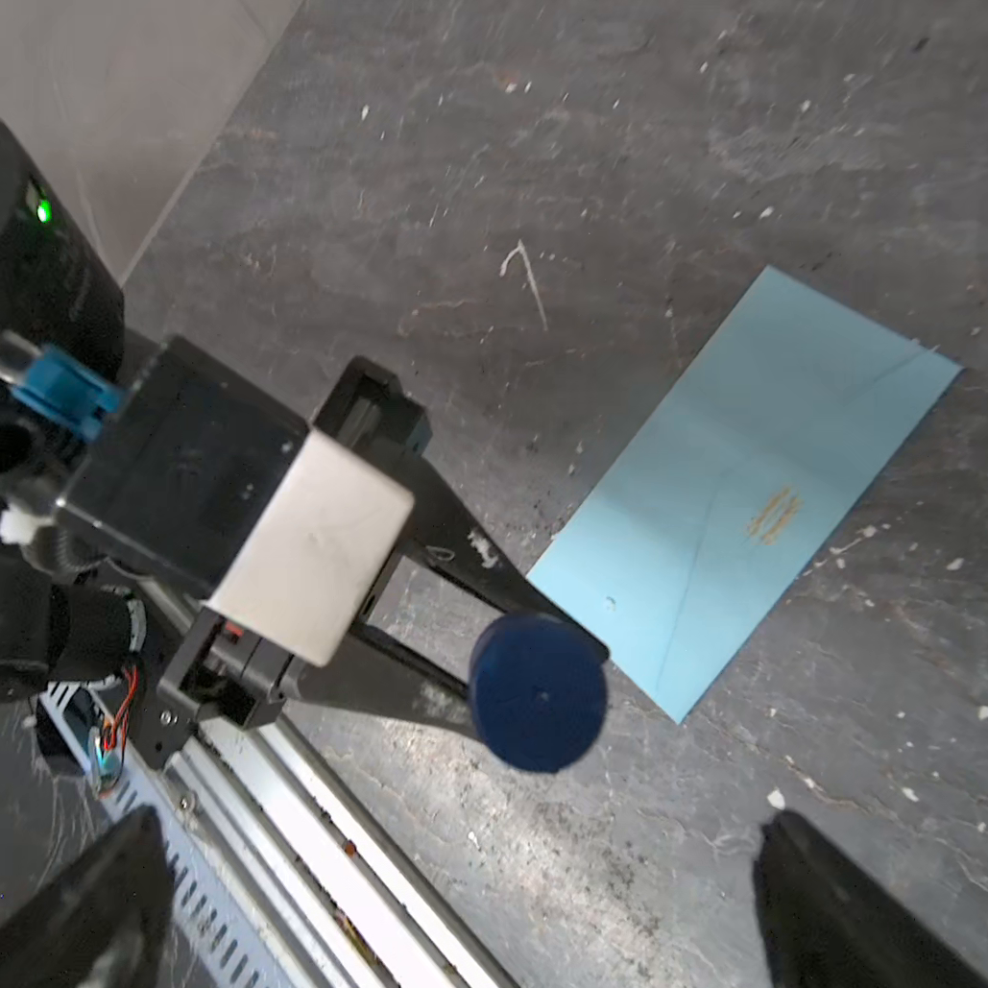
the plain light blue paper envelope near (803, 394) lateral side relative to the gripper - right
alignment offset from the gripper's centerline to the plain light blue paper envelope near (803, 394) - right 19 cm, down 4 cm
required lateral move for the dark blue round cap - right
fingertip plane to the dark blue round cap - 3 cm
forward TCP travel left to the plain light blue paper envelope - 26 cm
